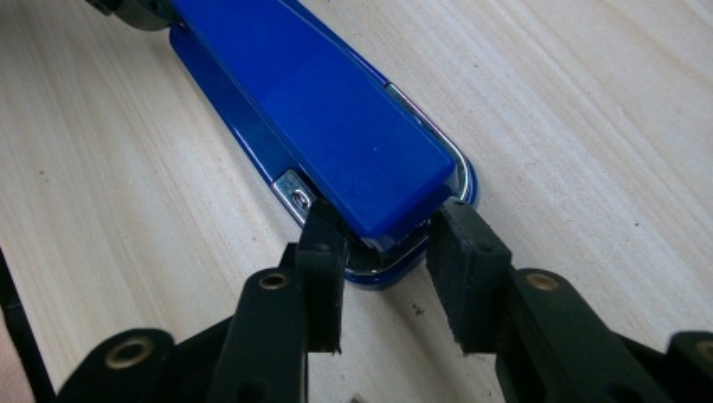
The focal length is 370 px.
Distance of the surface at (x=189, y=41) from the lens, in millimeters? 143 mm.
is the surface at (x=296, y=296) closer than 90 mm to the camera Yep.
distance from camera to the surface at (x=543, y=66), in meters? 0.136 m.
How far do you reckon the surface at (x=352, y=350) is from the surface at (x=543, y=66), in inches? 4.9 in.
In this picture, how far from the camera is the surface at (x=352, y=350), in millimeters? 119 mm.
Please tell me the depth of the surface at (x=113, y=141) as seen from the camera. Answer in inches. 6.1 in.
